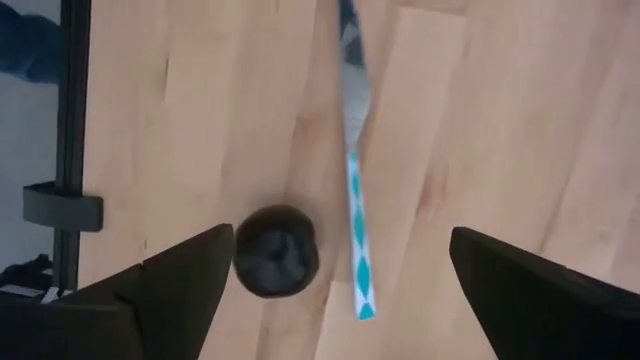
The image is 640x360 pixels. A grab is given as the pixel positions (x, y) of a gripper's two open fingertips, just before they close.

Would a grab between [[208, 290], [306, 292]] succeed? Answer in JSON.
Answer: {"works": false, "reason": "slips"}

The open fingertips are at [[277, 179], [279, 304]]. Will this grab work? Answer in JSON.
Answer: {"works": true}

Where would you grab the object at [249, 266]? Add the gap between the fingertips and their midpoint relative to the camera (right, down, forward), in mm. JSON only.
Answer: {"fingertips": [[227, 218], [334, 268]], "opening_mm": 78, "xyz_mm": [-24, 40, 215]}

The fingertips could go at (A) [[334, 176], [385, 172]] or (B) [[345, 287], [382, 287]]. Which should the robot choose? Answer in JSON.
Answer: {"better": "B", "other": "off_balance"}

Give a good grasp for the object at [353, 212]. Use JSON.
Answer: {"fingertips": [[335, 235], [385, 232]]}

